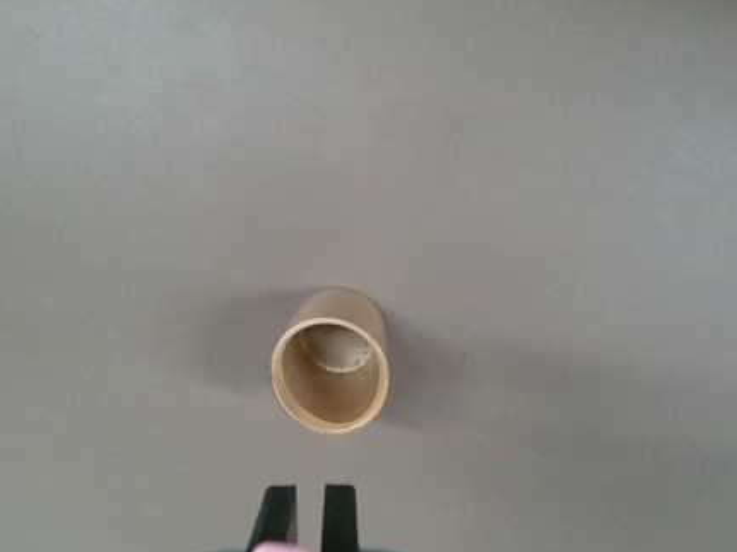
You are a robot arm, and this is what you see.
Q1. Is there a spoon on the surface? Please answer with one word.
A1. No

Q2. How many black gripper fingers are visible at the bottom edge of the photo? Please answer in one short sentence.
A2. There are two black gripper fingers visible.

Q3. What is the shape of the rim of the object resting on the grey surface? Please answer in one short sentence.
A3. The rim is round.

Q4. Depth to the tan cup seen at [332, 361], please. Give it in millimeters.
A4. 555 millimeters

